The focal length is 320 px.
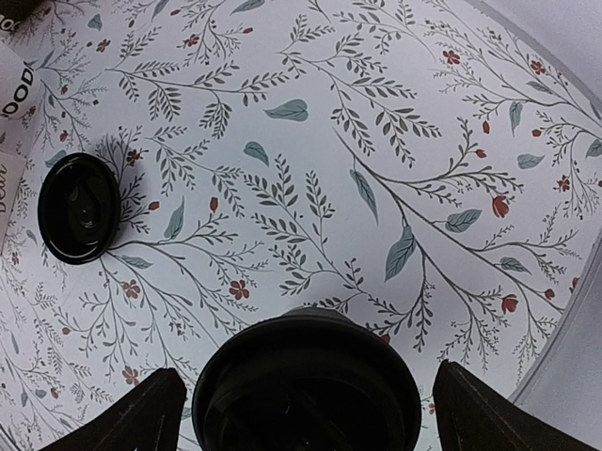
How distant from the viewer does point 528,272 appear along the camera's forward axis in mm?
203

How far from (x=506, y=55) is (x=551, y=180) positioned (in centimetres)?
11.6

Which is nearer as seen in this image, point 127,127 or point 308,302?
point 308,302

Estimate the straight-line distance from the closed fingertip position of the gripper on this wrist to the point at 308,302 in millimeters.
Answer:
121

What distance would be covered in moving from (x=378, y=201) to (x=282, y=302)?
0.10 metres

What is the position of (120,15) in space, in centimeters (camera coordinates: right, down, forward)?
(-19.0, -21.8, 24.9)

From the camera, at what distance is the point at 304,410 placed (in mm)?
88

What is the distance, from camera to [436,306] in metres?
0.21

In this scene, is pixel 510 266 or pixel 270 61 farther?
pixel 270 61

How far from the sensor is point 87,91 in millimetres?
244

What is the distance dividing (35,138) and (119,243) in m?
0.17

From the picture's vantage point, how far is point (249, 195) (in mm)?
223

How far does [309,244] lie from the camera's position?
0.713 ft

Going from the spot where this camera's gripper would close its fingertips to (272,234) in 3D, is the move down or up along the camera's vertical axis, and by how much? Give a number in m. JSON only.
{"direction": "up", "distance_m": 0.045}

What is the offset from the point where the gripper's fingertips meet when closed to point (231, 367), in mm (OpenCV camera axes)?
(-26, -2, 9)

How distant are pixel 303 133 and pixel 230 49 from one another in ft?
0.33

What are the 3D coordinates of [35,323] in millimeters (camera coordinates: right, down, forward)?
(-265, 99, 230)

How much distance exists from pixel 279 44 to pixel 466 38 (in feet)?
0.53

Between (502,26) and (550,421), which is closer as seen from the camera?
(550,421)

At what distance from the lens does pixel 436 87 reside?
0.719 ft

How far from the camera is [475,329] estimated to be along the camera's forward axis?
0.20m

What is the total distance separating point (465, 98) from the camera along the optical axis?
0.712 ft

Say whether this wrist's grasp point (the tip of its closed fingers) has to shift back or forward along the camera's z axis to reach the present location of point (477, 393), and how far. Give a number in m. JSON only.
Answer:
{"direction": "back", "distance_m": 0.025}

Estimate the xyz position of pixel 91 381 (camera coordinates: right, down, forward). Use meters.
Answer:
(-0.190, 0.142, 0.221)

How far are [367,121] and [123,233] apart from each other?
0.21 metres
